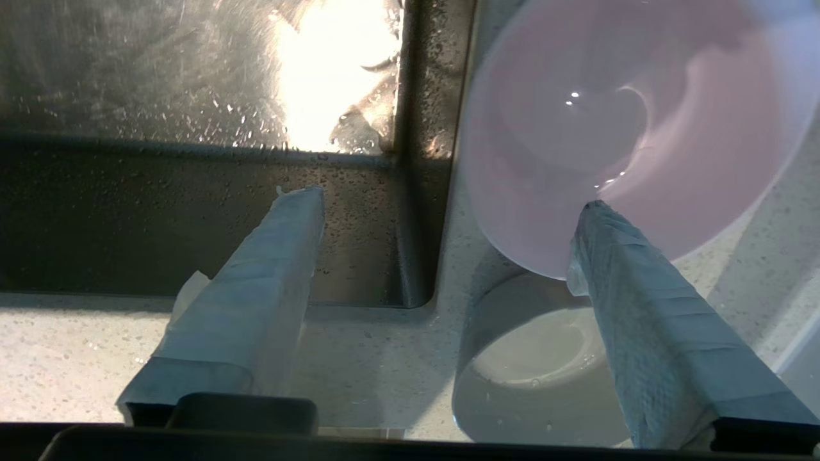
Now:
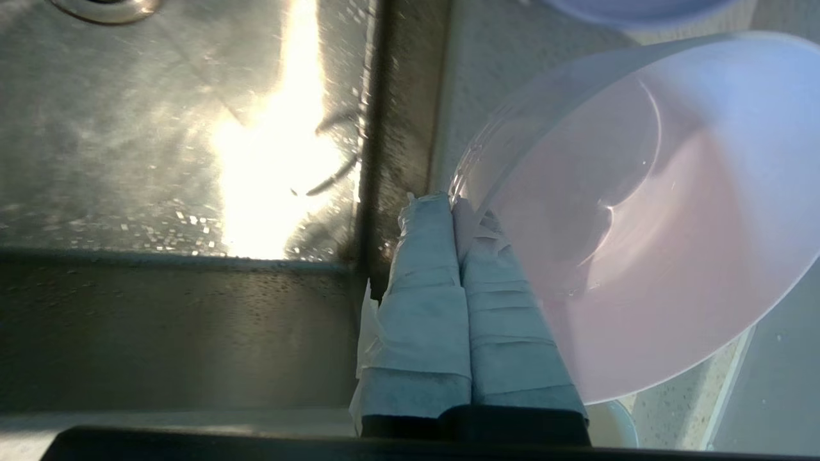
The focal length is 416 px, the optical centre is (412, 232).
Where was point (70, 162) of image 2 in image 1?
[101, 45]
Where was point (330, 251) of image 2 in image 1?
[372, 143]
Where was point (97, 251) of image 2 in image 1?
[142, 141]
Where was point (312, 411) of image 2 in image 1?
[343, 307]
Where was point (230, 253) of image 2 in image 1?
[269, 144]
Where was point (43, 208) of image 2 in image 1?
[85, 95]
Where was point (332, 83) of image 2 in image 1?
out of view
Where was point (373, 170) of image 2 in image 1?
[416, 49]
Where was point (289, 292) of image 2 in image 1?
[328, 186]
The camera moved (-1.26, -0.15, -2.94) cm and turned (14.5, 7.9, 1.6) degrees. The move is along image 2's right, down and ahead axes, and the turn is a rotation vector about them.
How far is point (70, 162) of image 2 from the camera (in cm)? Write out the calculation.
In image 1: (101, 45)
Lens distortion: small
With the camera's turn undone = (101, 45) rotated by (-14.5, -7.9, -1.6) degrees = (27, 156)
Shift in x = 27 - 70 = -43 px
Pixels from centre = 27 - 412 = -385 px
Depth = (focal length * move right - pixels from centre * move ahead) / shift = (416 * (-1.26) - (-385) * (-2.94)) / (-43) = (-524.16 - 1131.9) / (-43) = -1656.06 / (-43) = 38.5 cm
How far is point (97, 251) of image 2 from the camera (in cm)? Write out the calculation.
In image 1: (142, 141)
Lens distortion: small
With the camera's turn undone = (142, 141) rotated by (-14.5, -7.9, -1.6) degrees = (58, 253)
Shift in x = 58 - 97 = -39 px
Pixels from centre = 58 - 412 = -354 px
Depth = (focal length * move right - pixels from centre * move ahead) / shift = (416 * (-1.26) - (-354) * (-2.94)) / (-39) = (-524.16 - 1040.76) / (-39) = -1564.92 / (-39) = 40.1 cm
